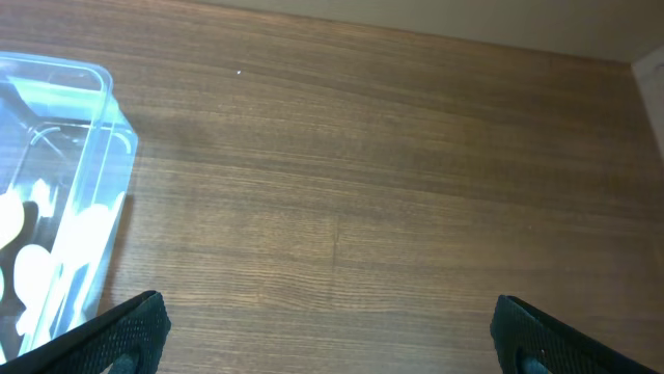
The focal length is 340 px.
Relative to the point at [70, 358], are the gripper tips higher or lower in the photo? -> Higher.
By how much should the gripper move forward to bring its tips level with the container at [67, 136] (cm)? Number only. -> 27.8
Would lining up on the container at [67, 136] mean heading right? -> No.
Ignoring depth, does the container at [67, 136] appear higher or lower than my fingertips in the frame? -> Higher.
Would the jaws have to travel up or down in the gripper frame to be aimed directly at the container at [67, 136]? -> down
